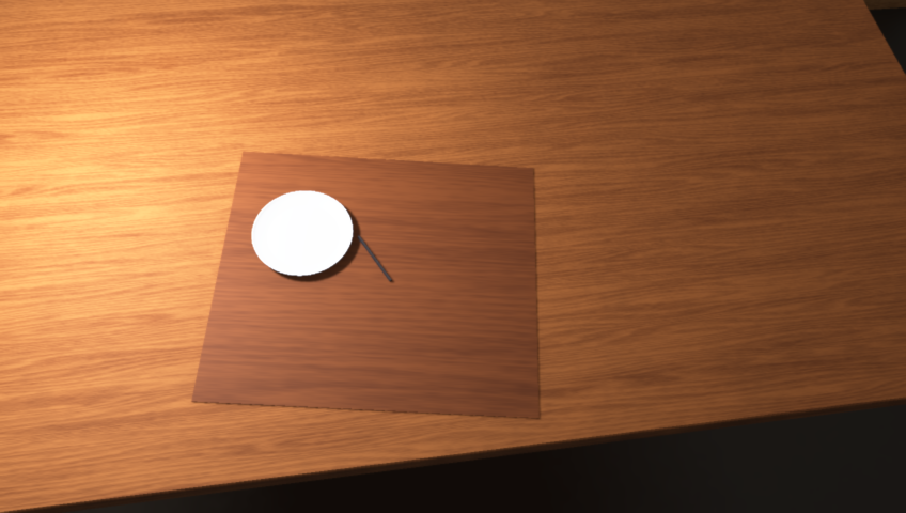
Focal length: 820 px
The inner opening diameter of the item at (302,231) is 13 centimetres.
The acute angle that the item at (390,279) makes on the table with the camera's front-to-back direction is 40 deg.
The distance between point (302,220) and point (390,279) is 16 centimetres.
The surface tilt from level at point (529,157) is 0 deg.
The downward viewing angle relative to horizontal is 59 deg.
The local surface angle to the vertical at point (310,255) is 90 deg.
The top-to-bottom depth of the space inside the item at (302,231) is 1 centimetre.
